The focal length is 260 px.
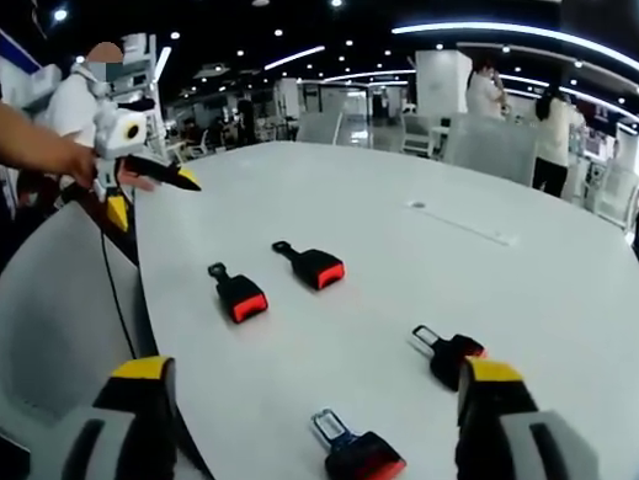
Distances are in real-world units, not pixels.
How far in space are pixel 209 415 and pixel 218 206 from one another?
59.0 cm

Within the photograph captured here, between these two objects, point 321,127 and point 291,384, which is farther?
point 321,127

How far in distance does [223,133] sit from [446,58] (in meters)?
4.93

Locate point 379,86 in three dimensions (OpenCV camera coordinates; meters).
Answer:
(1.500, -3.708, 5.389)

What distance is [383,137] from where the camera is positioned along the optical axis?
519.9cm

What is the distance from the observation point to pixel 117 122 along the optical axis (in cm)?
24.1

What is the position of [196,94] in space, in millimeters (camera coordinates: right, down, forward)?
(-2955, -3621, 5119)

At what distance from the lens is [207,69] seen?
476.8cm

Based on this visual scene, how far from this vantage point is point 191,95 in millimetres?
5084

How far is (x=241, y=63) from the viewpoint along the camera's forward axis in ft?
16.44

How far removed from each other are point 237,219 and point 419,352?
48.8cm

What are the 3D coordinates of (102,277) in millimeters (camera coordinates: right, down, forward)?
(-320, 54, 282)

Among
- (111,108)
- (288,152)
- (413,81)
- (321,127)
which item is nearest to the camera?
(111,108)

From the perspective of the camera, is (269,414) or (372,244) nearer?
(269,414)

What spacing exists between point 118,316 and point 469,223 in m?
0.68

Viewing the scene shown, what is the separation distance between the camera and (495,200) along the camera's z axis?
653mm

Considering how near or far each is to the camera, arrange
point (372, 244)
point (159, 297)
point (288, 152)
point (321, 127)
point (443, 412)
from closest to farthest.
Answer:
point (443, 412)
point (159, 297)
point (372, 244)
point (288, 152)
point (321, 127)

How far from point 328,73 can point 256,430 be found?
7034mm

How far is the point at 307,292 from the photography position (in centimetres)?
35.2

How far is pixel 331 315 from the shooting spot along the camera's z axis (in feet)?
1.02

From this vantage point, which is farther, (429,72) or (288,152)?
(429,72)

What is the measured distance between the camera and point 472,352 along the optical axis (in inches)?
7.98

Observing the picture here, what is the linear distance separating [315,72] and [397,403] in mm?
7051
